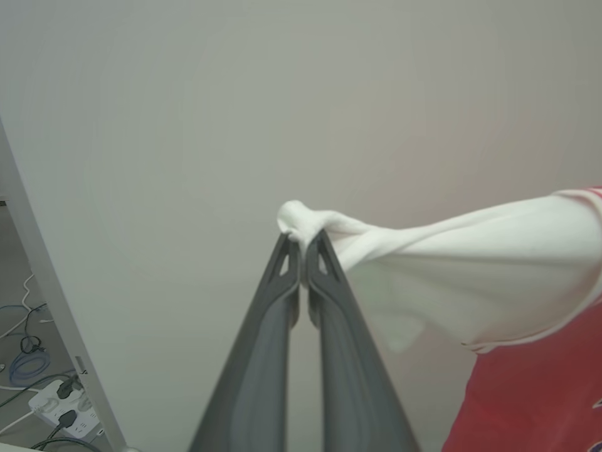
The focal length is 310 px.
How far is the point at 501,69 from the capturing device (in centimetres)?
24.8

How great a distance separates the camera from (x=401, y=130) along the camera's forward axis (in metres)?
0.272

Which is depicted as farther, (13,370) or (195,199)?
(13,370)

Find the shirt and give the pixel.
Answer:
(567, 365)

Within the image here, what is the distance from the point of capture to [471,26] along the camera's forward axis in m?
0.234

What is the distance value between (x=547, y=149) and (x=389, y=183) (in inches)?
6.08

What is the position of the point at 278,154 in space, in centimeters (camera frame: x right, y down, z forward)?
(-2.1, -6.6, 28.2)

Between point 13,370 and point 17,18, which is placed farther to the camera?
point 13,370

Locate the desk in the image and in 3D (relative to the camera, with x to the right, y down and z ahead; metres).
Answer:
(190,125), at (-0.099, -0.091, 0.268)

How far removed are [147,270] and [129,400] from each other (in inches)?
8.92

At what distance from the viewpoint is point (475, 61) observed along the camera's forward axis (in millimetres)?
245

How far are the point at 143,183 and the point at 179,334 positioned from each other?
19.0 centimetres

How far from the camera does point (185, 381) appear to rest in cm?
40.4

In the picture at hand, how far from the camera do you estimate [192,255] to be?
327 millimetres

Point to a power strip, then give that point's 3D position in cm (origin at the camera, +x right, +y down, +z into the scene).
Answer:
[61, 408], at (-61.8, 47.5, 75.6)

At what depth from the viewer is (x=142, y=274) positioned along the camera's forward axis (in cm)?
33.5

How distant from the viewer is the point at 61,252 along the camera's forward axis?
1.053ft

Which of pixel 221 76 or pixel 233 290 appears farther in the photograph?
pixel 233 290

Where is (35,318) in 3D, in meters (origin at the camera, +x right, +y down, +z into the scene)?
(-0.998, 0.350, 1.095)

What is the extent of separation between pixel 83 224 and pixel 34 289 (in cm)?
136.5
